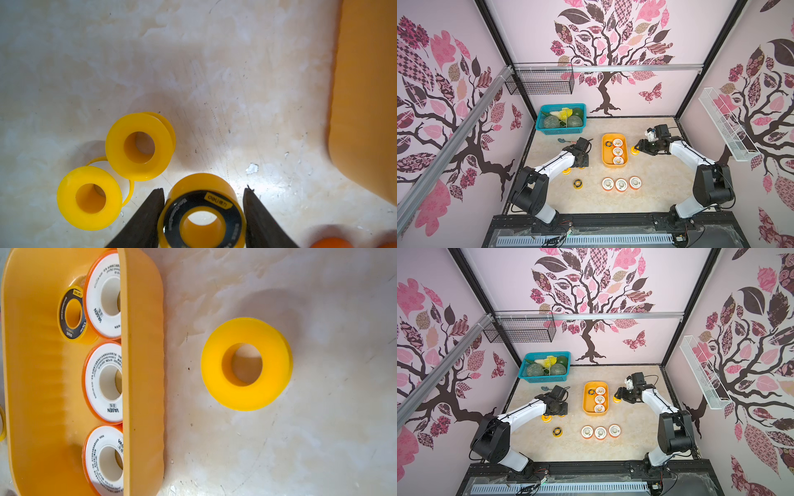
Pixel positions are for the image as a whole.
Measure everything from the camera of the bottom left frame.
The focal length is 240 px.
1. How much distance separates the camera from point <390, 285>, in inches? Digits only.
6.1
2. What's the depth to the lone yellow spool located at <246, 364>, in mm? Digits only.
190
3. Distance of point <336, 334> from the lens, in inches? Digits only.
6.5
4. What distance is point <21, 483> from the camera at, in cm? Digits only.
23.2
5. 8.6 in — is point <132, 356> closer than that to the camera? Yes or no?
Yes.
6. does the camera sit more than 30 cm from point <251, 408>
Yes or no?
No.
